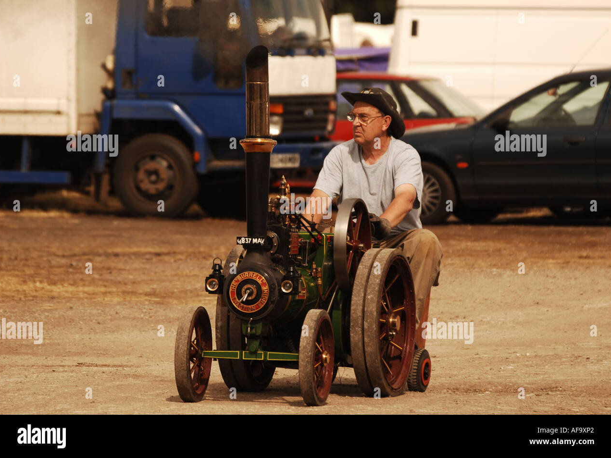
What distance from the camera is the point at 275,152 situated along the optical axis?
15.0 m

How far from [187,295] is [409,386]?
4.12 m

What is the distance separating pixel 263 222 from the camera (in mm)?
5563

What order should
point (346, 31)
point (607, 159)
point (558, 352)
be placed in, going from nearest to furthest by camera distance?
point (558, 352) → point (607, 159) → point (346, 31)

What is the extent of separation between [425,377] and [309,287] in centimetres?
105

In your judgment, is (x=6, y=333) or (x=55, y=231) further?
(x=55, y=231)

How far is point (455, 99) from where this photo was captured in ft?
53.1

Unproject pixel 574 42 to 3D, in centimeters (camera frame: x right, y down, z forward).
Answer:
(415, -288, 1767)

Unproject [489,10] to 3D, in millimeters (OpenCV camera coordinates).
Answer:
(2856, -3402, 17781)

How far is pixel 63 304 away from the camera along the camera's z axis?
9.58m

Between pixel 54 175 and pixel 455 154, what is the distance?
561cm

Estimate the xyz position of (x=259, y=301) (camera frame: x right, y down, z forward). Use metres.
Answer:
(-0.22, 0.35, 5.48)

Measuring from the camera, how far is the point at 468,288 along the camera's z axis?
10281 millimetres

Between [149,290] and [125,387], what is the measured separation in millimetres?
4015

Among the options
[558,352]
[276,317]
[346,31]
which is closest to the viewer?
[276,317]

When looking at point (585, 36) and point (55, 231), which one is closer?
point (55, 231)

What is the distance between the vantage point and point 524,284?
33.8ft

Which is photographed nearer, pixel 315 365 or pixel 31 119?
pixel 315 365

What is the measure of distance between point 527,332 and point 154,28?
816 centimetres

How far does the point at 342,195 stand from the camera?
670 centimetres

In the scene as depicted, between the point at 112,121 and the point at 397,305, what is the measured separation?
9818 mm

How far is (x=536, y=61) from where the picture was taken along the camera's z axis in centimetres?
1761

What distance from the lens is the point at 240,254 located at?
19.6 feet
